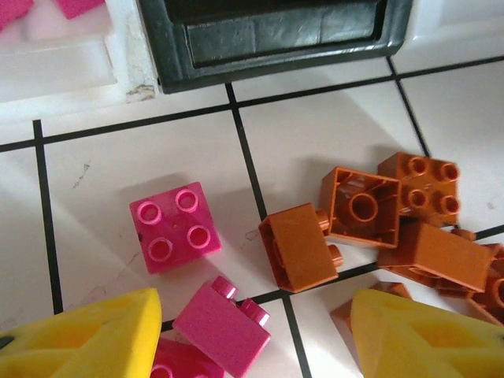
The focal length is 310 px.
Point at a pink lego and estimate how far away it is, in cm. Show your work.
Position in the image: (174, 224)
Edges: (139, 239), (211, 216)
Apparent span = sqrt((211 - 139)^2 + (239 - 216)^2) = 76 px
Physical span ≈ 3.1 cm
Distance from the camera = focal length * physical span / apparent span = 310 * 3.1 / 76 = 12.6 cm
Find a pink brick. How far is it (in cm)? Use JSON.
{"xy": [177, 360], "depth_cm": 11.9}
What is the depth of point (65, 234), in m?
0.144
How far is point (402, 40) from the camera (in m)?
0.151
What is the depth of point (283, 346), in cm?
14.2
